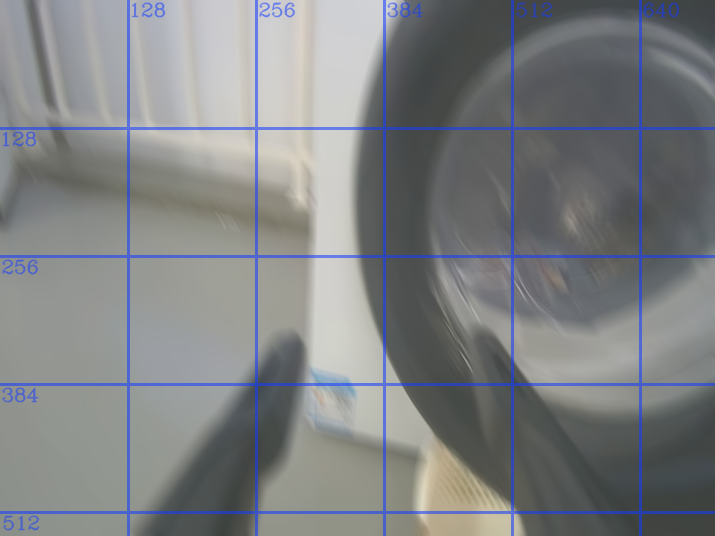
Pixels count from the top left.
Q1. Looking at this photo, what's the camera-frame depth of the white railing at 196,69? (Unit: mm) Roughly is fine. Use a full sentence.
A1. The white railing at 196,69 has a depth from the camera of 1186 mm.

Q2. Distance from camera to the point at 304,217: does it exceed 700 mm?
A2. yes

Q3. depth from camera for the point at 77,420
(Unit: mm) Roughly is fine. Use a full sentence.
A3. Relative to the camera, the point at 77,420 sits at a depth of 687 mm.

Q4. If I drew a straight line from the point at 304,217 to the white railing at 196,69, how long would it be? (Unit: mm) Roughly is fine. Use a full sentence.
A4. The Euclidean distance from the point at 304,217 to the white railing at 196,69 measures 504 mm.

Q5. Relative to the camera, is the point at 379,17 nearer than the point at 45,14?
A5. yes

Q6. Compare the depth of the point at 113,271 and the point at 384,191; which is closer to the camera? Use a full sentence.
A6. Of the point at 113,271 and the point at 384,191, the shallower in depth is the point at 384,191.

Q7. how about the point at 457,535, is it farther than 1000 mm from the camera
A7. no

